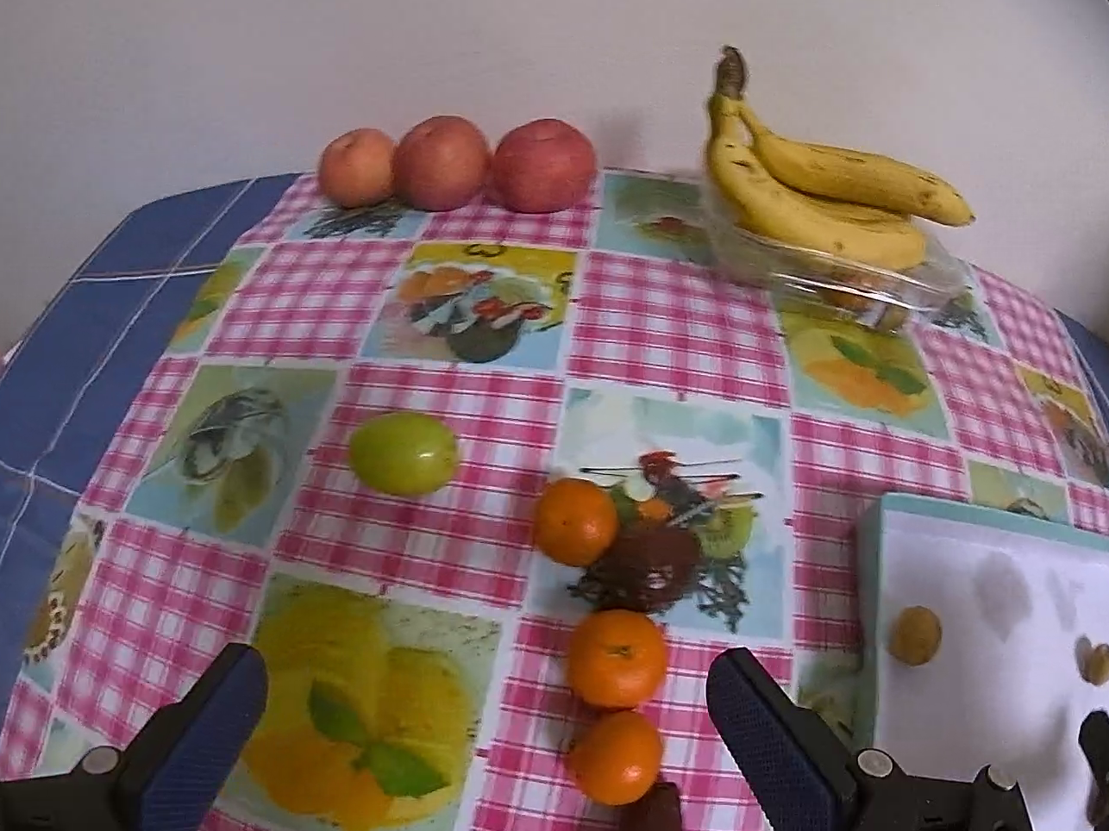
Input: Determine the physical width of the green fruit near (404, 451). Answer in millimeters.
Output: About 50 mm
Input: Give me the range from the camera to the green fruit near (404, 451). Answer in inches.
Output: About 8.9 in
